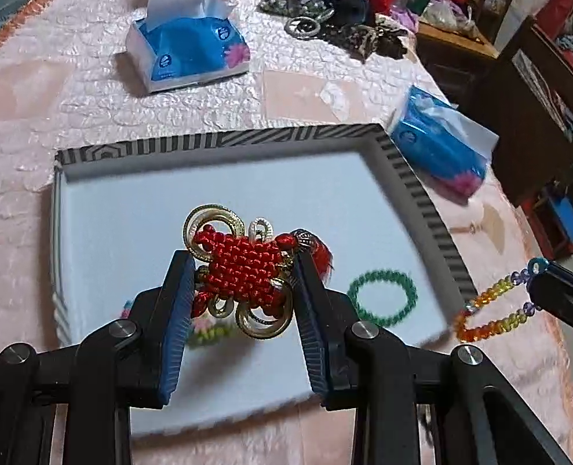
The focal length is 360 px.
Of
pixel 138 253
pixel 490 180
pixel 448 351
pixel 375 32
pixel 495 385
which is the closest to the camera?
pixel 495 385

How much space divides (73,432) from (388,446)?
5.4 centimetres

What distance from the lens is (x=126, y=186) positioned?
0.942 feet

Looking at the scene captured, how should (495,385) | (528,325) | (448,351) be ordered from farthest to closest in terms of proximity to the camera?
(528,325)
(448,351)
(495,385)

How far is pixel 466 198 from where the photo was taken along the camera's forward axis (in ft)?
1.36

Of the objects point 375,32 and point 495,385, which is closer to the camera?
point 495,385

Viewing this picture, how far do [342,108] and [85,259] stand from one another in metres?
0.34

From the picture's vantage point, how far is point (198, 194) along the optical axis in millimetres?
306

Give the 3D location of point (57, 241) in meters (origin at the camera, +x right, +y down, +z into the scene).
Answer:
(-0.163, 0.012, 0.218)

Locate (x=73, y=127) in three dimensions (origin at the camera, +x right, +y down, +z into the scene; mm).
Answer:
(-214, -102, 302)

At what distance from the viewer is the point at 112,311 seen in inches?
9.24

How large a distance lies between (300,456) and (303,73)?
1.440 ft

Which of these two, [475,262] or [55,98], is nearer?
[55,98]

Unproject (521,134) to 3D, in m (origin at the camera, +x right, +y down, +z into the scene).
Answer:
(0.618, -0.222, 0.756)

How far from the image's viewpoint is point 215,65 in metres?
0.37

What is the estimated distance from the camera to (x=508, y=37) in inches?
99.27

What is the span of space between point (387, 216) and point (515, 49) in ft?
2.69

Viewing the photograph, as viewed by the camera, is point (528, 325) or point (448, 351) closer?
point (448, 351)

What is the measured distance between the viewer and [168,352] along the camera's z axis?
7.9 centimetres

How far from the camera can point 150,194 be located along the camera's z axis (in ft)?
0.95

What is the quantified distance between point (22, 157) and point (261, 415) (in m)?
0.31

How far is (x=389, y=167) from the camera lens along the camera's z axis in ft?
1.23

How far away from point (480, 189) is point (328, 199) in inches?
9.49
